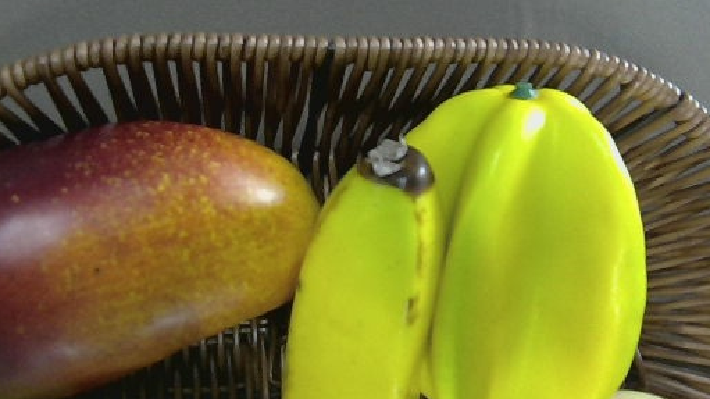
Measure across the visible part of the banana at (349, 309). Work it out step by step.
Actual span ~ 3.4 cm
Endpoints: (293, 304), (430, 318)
Apparent span = sqrt((430 - 293)**2 + (318 - 304)**2) = 138 px
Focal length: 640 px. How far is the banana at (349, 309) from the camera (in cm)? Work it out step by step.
Depth = focal length * actual span / apparent span = 640 * 3.4 / 138 = 15.8 cm
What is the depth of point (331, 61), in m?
0.17
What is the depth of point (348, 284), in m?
0.15
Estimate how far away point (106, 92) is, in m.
0.18
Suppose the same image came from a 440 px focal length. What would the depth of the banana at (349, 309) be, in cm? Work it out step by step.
Depth = focal length * actual span / apparent span = 440 * 3.4 / 138 = 10.8 cm
